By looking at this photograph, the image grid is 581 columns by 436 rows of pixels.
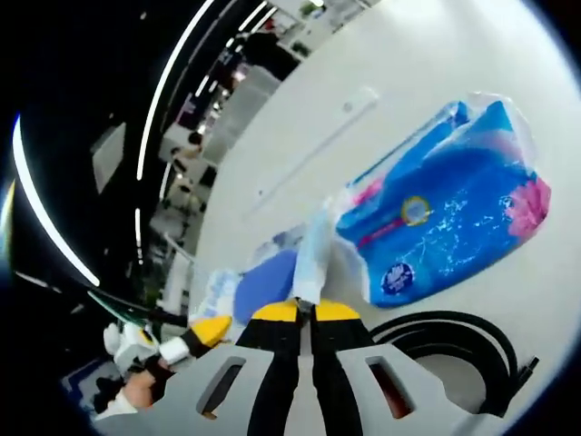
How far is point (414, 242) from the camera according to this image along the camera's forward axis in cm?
9.6

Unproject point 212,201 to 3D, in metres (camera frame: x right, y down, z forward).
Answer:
(-0.362, -0.044, 0.726)

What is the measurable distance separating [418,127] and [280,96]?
0.540m

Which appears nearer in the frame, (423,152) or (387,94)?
(423,152)

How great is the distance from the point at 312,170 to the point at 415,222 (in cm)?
15.1

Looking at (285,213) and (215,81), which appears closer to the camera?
(285,213)

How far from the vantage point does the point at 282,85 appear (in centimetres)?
61.6

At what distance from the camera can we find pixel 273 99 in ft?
2.020

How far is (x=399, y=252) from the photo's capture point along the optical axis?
0.334 ft

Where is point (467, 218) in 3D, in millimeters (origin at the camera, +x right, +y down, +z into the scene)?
(88, 3, 74)

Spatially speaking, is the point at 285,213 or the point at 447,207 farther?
the point at 285,213

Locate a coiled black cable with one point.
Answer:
(454,350)

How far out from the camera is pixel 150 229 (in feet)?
11.194

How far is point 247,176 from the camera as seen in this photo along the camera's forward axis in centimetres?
43.7

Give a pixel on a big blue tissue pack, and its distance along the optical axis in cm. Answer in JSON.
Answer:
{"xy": [454, 227], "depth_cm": 8.0}

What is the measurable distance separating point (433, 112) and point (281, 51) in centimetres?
256.8

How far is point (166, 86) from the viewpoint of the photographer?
8.624ft

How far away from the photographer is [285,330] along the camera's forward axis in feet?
0.228

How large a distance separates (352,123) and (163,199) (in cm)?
465.6
